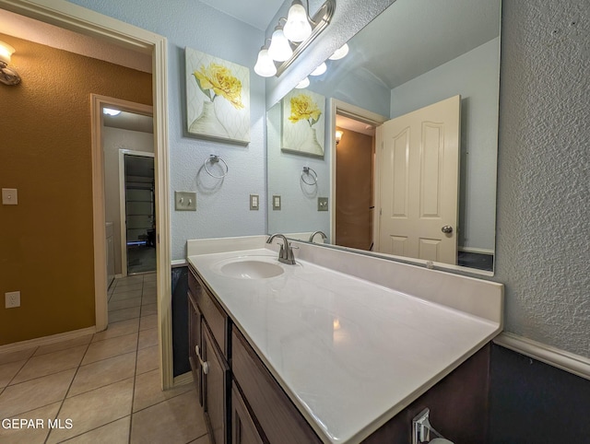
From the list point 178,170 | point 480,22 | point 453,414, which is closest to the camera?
point 453,414

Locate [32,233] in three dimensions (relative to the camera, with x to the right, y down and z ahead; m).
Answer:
(-2.00, 0.09, 1.76)

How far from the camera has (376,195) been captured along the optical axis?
0.95m

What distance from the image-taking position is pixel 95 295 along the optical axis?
1980 millimetres

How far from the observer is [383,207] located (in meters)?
0.93

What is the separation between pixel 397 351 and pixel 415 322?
0.52ft

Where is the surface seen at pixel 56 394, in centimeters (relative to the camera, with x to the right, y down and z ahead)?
(-133, 97, 129)

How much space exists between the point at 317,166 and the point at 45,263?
2.24 meters

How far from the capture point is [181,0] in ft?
4.31

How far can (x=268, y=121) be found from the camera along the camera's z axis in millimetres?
1616

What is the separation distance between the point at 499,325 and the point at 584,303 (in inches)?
6.2

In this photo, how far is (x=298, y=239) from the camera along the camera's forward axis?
140cm

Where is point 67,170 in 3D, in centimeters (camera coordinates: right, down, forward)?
(-183, -41, 186)

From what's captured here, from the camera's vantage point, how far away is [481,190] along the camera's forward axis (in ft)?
2.08

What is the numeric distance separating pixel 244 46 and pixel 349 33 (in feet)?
2.78

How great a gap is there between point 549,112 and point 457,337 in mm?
528

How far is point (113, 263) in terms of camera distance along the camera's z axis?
3410 mm

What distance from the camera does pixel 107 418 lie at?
3.76ft

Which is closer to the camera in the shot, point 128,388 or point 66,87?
point 128,388

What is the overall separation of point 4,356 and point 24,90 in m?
1.91

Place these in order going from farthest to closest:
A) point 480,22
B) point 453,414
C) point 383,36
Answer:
point 383,36 → point 480,22 → point 453,414

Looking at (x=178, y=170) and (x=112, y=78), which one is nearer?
(x=178, y=170)

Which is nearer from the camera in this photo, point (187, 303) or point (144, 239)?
point (187, 303)
